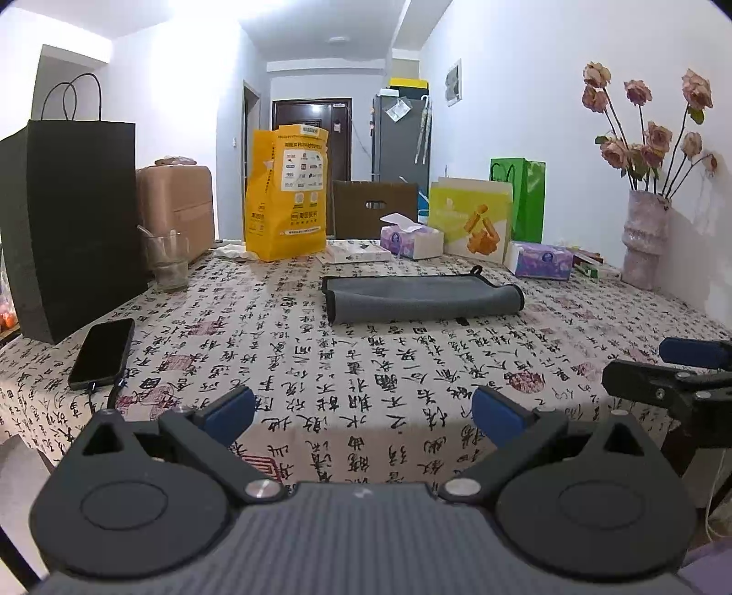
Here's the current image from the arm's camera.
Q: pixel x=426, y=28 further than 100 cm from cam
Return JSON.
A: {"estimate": true}
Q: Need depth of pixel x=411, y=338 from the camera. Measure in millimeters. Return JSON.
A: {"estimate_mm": 414}
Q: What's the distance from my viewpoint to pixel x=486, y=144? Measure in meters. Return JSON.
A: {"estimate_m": 1.845}
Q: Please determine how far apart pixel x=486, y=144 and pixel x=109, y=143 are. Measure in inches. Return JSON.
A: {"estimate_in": 78.6}
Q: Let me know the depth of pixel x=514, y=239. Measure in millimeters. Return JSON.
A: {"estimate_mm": 813}
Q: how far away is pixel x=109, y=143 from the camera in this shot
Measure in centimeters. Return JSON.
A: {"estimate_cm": 39.8}
